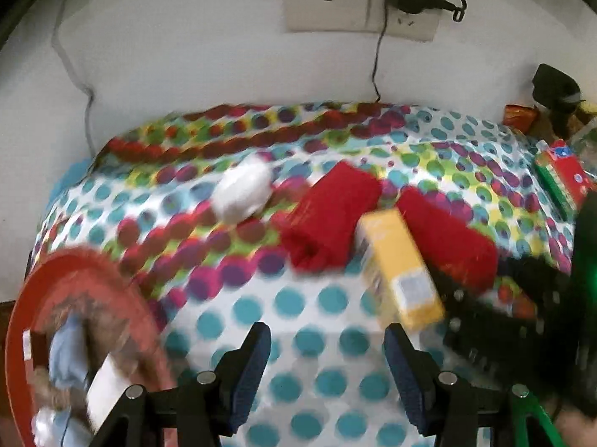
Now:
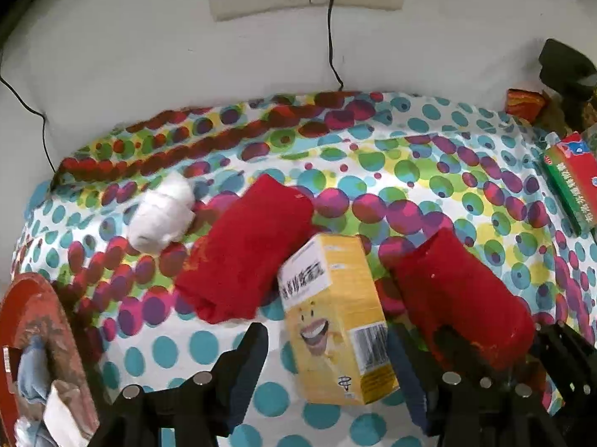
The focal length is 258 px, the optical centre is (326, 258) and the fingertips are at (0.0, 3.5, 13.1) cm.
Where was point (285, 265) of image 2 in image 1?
[360, 233]
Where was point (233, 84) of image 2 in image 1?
[287, 89]
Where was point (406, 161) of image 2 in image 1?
[434, 161]
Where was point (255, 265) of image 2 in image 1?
[345, 226]
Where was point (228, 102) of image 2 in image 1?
[281, 103]
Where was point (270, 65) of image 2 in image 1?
[323, 76]
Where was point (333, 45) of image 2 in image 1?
[377, 65]
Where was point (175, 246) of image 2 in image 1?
[253, 218]
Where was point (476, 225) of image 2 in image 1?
[487, 210]
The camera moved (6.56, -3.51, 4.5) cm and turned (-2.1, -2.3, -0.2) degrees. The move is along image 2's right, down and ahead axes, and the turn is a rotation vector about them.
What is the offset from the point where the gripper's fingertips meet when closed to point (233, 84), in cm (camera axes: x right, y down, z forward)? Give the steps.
Same point in image 1: (287, 89)
Lens distortion: too large to triangulate
Depth ≈ 21.3 cm
Right of the camera ≈ -9.7 cm
Down from the camera ≈ -18.2 cm
From the fingertips = (right, down, depth) − fingertips = (-9.7, -18.2, 21.3) − (0.0, 3.5, 13.1) = (-9.7, -21.7, 8.2) cm
Is that point where the fingertips would close? no
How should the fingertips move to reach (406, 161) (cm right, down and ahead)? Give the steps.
Same point in image 1: (434, 161)
Lens distortion: too large to triangulate
Depth ≈ 21.6 cm
Right of the camera ≈ 7.3 cm
Down from the camera ≈ -8.9 cm
From the fingertips = (right, down, depth) − fingertips = (7.3, -8.9, 21.6) − (0.0, 3.5, 13.1) = (7.3, -12.4, 8.5) cm
Is that point where the fingertips would close? no
